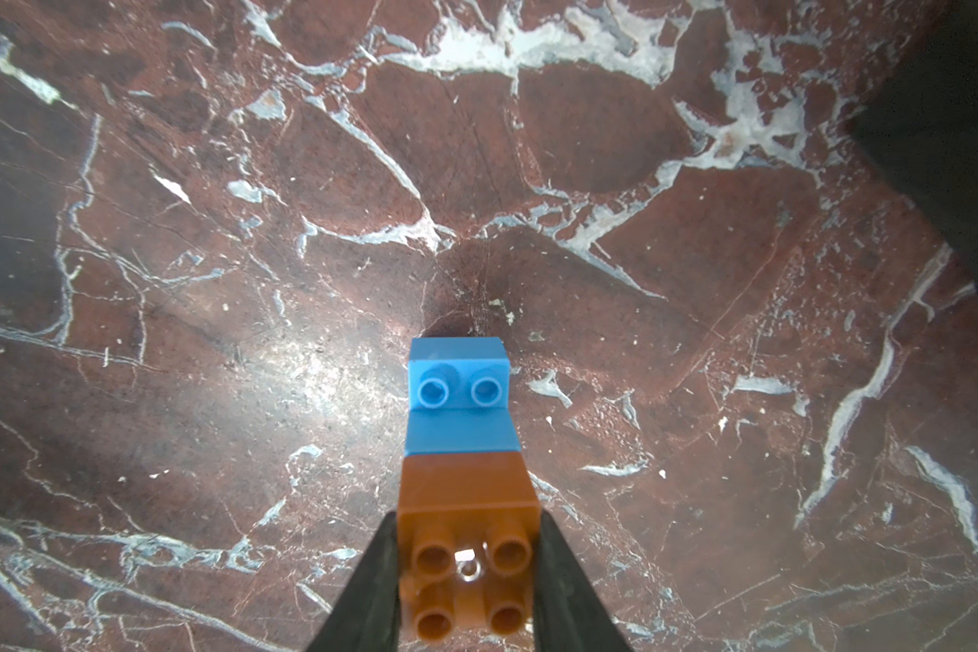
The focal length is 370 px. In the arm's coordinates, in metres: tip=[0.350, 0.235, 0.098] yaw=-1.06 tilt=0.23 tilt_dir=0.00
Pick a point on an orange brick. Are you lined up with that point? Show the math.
Orange brick: pixel (463, 491)
Going straight down, the gripper lands at: (467, 529)
Gap right in the picture ~ -0.002 m
Gap up in the picture ~ 0.018 m
Picture right, in the arm's axes = (cos(yaw), sin(yaw)) = (cos(-1.06), sin(-1.06)) = (0.489, -0.872)
Picture up, in the arm's axes = (-sin(yaw), cos(yaw)) = (0.872, 0.489)
Move = gap right * picture right + gap up * picture up = -0.002 * (0.489, -0.872) + 0.018 * (0.872, 0.489) = (0.015, 0.011) m
New position = tip + move = (0.350, 0.235) + (0.015, 0.011) = (0.365, 0.246) m
Distance to move = sqrt(0.015**2 + 0.011**2) = 0.019 m
Lined up (within 0.02 m)? 0.019 < 0.02, so yes
